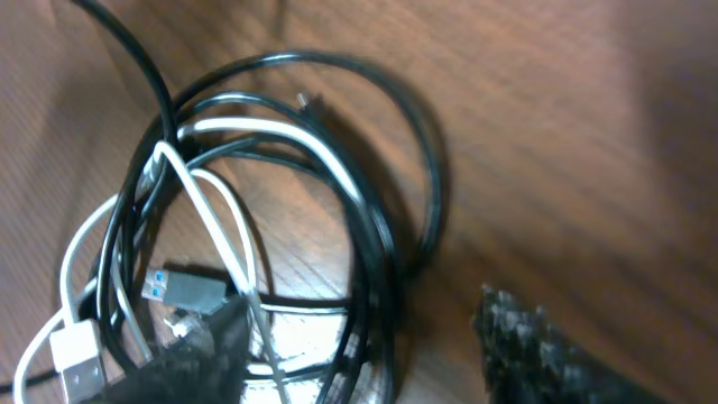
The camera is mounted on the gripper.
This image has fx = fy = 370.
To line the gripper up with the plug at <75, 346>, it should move 10.9 centimetres left and 3.9 centimetres down.
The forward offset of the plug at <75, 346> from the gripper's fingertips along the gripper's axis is 3.2 centimetres.
